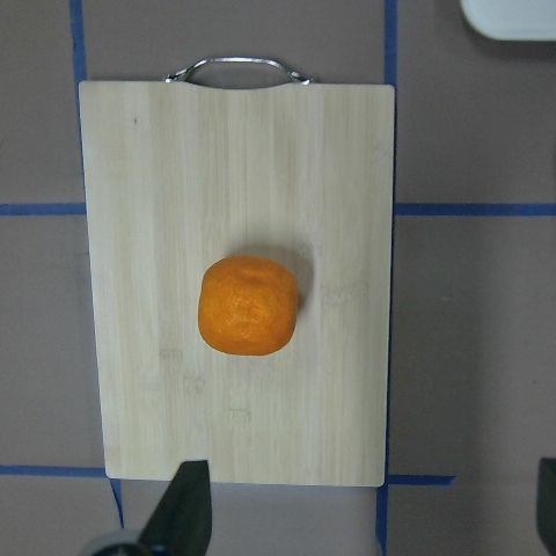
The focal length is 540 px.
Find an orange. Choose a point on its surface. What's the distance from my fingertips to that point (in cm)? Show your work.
Where the fingertips would meet: pixel (368, 472), depth ≈ 16.0 cm
Orange: pixel (248, 305), depth ≈ 35.0 cm
Ahead = object depth - fingertip depth = 35.0 - 16.0 = 19.0 cm
Right of the fingertips ≈ -6.5 cm
Down from the fingertips ≈ -4.0 cm
Straight-line distance = √(ahead² + right² + down²) = √(19.0² + (-6.5)² + (-4.0)²) = 20.5 cm
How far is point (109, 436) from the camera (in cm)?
43.6
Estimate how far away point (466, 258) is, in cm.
40.1
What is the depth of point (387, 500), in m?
0.453
